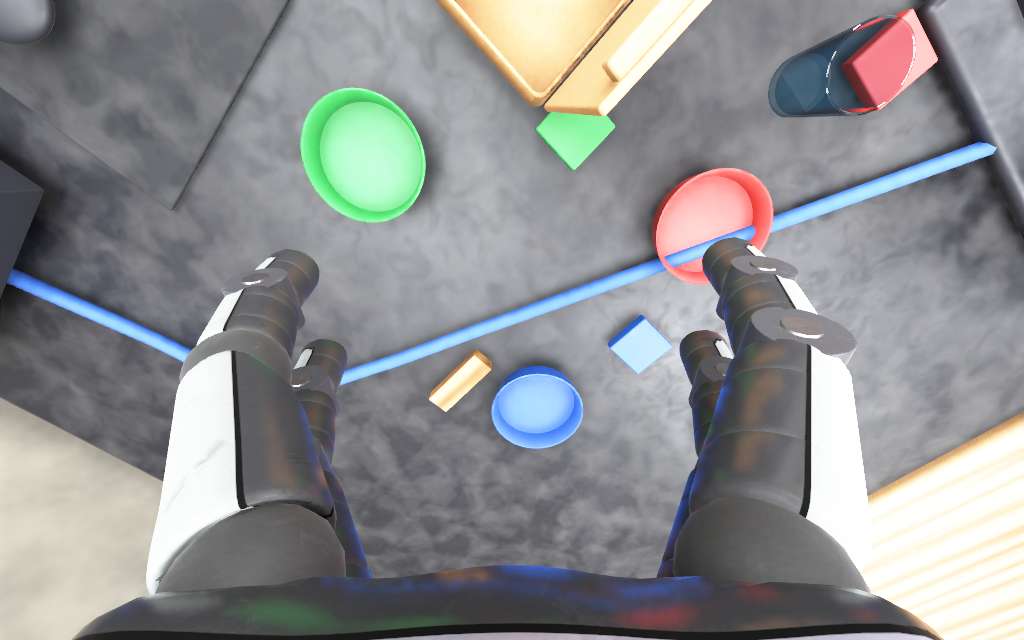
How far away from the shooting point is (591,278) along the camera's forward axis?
0.401 meters

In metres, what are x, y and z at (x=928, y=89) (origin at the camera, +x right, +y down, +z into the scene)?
(0.375, -0.208, 0.329)

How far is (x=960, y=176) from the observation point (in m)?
0.359

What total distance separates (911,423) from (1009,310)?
0.542 ft

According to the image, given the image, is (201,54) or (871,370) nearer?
(201,54)

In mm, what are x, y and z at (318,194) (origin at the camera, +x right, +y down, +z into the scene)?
(-194, -126, 366)

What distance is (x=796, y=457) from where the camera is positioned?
1.84 inches

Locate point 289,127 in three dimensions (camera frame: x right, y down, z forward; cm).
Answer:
(-20.8, -18.0, 34.2)

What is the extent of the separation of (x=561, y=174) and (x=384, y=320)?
0.250 metres

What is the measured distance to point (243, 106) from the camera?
33.5cm

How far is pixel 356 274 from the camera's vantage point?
0.399m

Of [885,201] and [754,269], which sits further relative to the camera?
[885,201]

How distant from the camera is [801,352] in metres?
0.065

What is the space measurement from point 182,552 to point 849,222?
525 mm

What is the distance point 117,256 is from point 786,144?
0.691 m

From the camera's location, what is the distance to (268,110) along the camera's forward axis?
13.25 inches

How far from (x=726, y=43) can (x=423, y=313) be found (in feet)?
1.253

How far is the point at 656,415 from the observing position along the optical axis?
0.475 m

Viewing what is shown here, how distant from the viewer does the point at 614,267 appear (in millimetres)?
396

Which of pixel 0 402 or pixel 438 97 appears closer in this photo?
pixel 438 97

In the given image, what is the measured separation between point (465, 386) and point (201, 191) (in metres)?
0.336

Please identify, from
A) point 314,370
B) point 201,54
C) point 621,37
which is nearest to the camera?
point 314,370

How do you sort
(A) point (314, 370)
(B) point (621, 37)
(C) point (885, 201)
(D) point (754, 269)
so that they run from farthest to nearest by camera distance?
(C) point (885, 201)
(B) point (621, 37)
(A) point (314, 370)
(D) point (754, 269)
